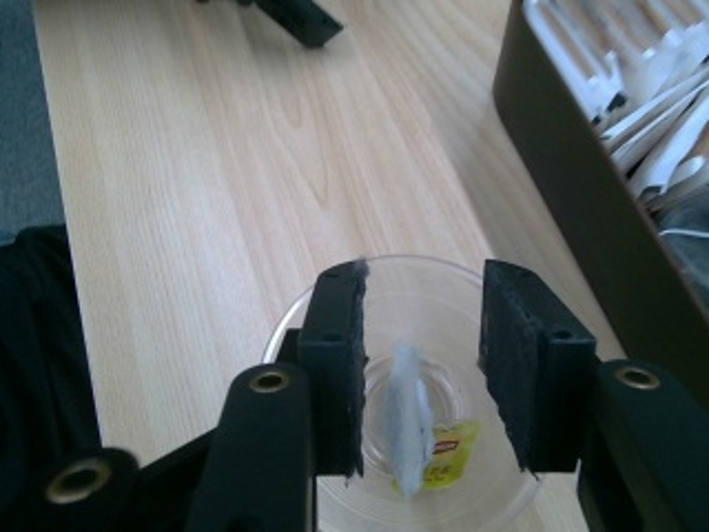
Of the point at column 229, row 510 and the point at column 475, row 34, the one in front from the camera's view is the point at column 229, row 510.
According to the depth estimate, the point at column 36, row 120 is 1.07 m from the camera.
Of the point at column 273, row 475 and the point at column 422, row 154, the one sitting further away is the point at column 422, row 154.
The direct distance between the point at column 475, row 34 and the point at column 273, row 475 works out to 0.27 m.
